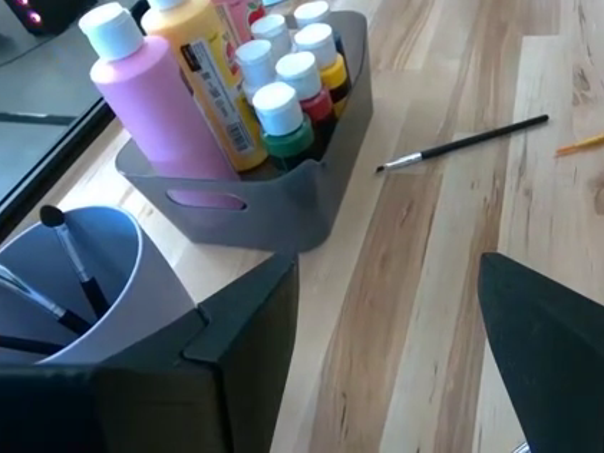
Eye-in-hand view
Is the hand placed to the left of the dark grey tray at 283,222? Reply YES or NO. NO.
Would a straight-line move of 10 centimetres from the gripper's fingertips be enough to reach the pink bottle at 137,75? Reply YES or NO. NO.
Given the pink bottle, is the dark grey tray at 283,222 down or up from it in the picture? Down.
